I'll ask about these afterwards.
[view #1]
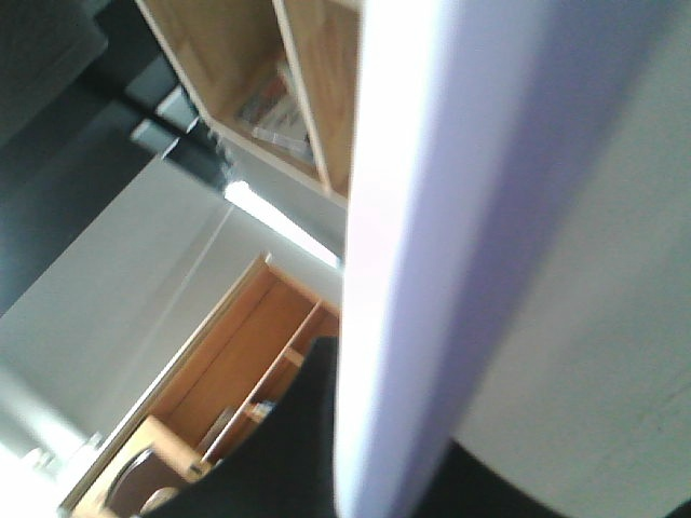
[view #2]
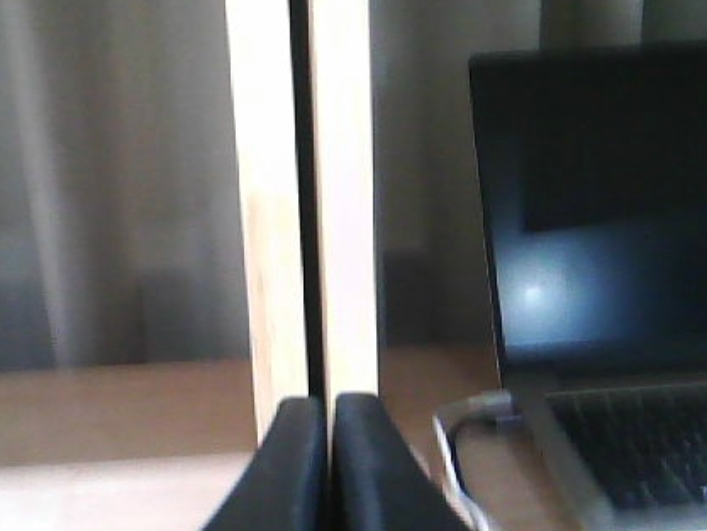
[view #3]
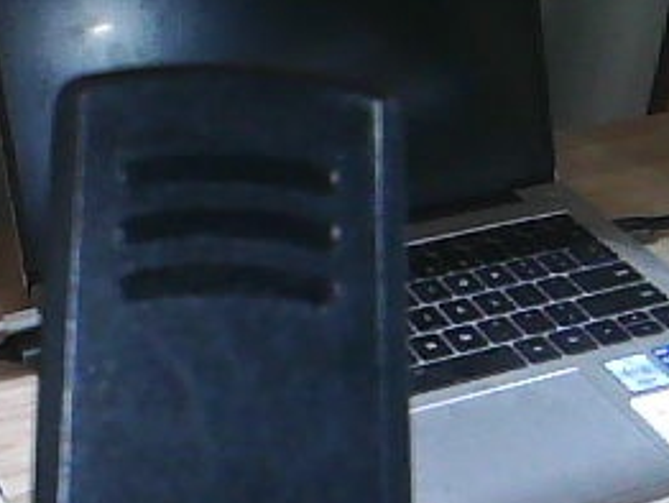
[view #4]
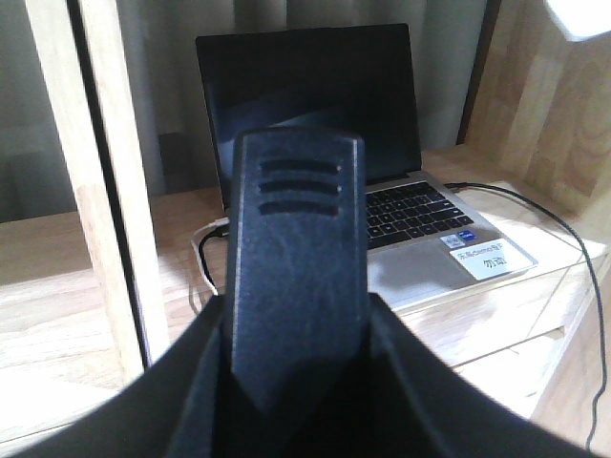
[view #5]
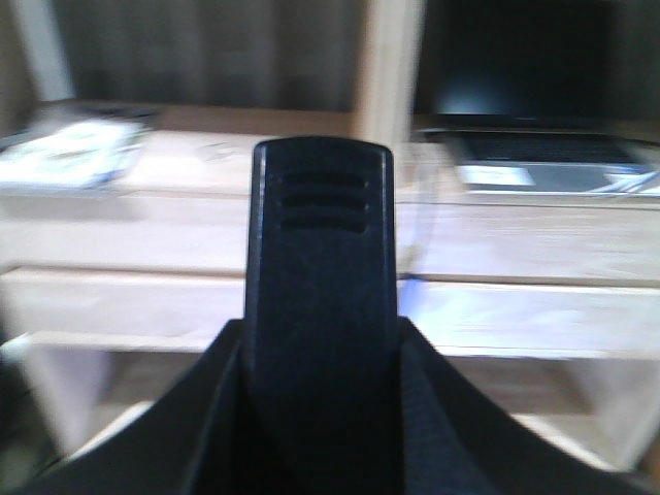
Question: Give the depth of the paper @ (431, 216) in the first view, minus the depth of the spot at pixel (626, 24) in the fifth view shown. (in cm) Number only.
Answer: -91.0

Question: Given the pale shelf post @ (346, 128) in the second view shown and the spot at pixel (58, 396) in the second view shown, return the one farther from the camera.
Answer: spot at pixel (58, 396) in the second view shown

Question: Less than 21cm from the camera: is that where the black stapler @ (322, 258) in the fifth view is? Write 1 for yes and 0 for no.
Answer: 1

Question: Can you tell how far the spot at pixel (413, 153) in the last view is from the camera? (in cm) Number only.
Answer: 81.0

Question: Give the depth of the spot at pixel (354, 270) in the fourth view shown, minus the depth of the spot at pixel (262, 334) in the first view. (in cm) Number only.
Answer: -208.8

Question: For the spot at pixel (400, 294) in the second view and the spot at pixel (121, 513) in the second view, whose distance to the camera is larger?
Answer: spot at pixel (400, 294) in the second view

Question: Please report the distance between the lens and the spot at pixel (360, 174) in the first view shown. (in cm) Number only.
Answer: 6.0

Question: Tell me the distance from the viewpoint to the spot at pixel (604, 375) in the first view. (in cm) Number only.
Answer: 83.6

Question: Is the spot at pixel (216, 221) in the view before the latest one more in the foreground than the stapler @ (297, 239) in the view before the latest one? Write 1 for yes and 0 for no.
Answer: 0

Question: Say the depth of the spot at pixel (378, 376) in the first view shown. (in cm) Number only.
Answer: 9.4

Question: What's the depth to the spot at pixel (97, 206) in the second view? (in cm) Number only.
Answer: 65.0

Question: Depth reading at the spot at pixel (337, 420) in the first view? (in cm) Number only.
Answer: 8.9

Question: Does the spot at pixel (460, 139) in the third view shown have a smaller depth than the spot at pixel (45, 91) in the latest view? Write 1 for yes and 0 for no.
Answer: 1

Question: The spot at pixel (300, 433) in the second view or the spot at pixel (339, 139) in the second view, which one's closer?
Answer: spot at pixel (300, 433) in the second view

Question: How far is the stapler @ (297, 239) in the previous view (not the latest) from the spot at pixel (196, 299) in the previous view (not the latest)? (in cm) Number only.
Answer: 41.7

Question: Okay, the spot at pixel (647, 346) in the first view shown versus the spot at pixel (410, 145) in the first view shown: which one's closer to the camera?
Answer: spot at pixel (410, 145) in the first view shown

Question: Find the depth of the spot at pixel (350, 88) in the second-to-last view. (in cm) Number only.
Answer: 65.0

